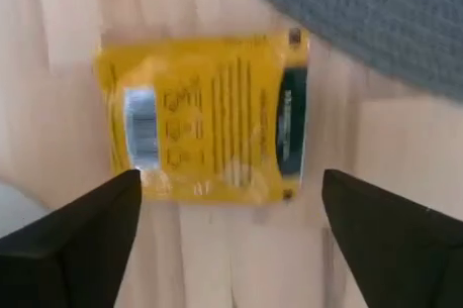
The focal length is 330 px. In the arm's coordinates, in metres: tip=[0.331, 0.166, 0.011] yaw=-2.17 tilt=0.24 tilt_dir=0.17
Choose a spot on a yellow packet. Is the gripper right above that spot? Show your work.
Yellow packet: pixel (204, 114)
Going straight down, the gripper lands at: (237, 175)
Gap right in the image ≈ -0.012 m
Gap up in the image ≈ 0.022 m
Image right, in the arm's axes = (cos(yaw), sin(yaw)) = (cos(-2.17), sin(-2.17)) = (-0.564, -0.826)
Image up, in the arm's axes = (-sin(yaw), cos(yaw)) = (0.826, -0.564)
Move = gap right × image right + gap up × image up = -0.012 × (-0.564, -0.826) + 0.022 × (0.826, -0.564) = (0.025, -0.002) m
New position = tip + move = (0.331, 0.166) + (0.025, -0.002) = (0.356, 0.164) m
Length of the move = √(0.025² + (-0.002)²) = 0.025 m
Lined up (within 0.02 m)? 0.025 ≥ 0.02, so no
